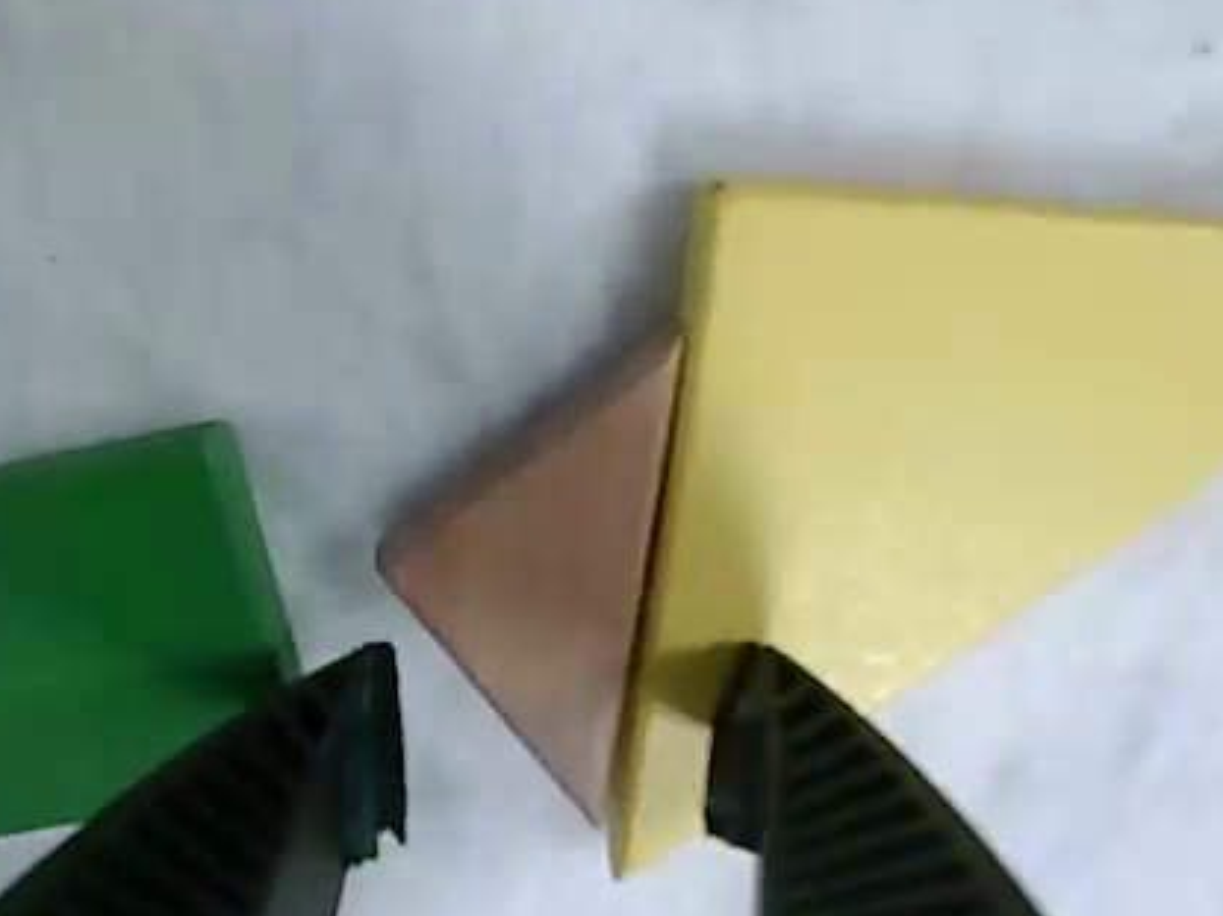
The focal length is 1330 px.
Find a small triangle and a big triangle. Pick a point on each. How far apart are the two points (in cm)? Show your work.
Small triangle: pixel (549, 593), depth ~ 12.3 cm
Big triangle: pixel (994, 413), depth ~ 11.5 cm
Offset across the image ~ 4.1 cm
Depth offset = 12.3 - 11.5 = 0.8 cm
Total distance = sqrt(offset across the image**2 + depth offset**2) = sqrt(4.1**2 + 0.8**2) = 4.2 cm
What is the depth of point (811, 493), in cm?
11.8
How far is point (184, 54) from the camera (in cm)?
11.3
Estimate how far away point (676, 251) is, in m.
0.12
